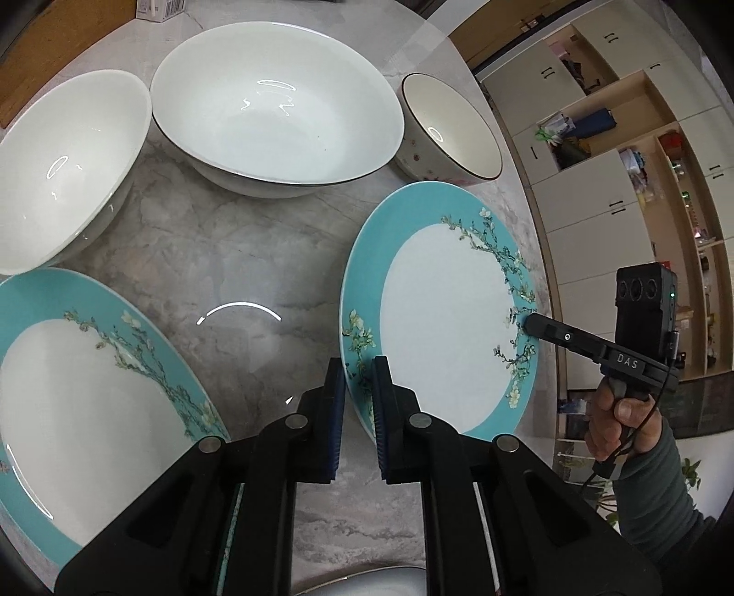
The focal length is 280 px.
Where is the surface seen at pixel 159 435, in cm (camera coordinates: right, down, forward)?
(-11.9, 8.4, 12.1)

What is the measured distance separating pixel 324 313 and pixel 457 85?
0.449m

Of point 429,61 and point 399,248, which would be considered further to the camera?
point 429,61

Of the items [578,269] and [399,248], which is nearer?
[399,248]

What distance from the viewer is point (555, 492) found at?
4.1 cm

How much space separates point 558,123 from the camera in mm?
2041

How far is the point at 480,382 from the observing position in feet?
0.634

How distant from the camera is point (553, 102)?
1.999 meters

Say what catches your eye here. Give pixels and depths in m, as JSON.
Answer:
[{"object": "marble table", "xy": [215, 257], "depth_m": 0.158}, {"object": "teal plate", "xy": [440, 317], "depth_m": 0.184}, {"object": "large white bowl", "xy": [275, 115], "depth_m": 0.182}]

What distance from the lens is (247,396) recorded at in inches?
6.04

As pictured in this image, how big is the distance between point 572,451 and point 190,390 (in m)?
3.477

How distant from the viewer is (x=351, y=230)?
0.679 feet

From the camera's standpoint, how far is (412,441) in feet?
0.228

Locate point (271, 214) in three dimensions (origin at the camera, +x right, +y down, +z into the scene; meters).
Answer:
(-0.059, -0.055, 0.180)

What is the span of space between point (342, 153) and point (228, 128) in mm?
89

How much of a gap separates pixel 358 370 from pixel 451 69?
20.88 inches

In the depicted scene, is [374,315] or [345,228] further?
[345,228]

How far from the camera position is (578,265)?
2.071 m
